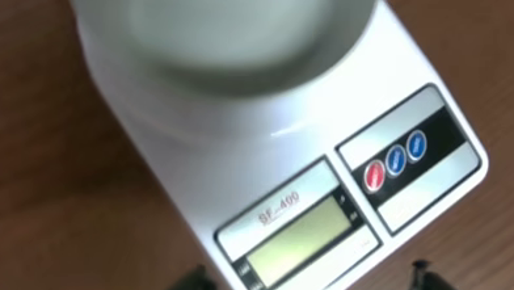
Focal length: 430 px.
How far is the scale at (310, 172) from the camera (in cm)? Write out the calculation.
Real size ~ 15.2 cm
Edge pixels: (166, 191), (403, 27)
Size in the image = sqrt((403 - 166)**2 + (191 - 27)**2) = 288 px
Depth = focal length * real size / size in the image = 430 * 15.2 / 288 = 22.7 cm
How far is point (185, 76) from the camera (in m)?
0.188
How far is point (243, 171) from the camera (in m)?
0.209
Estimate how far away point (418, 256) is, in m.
0.237
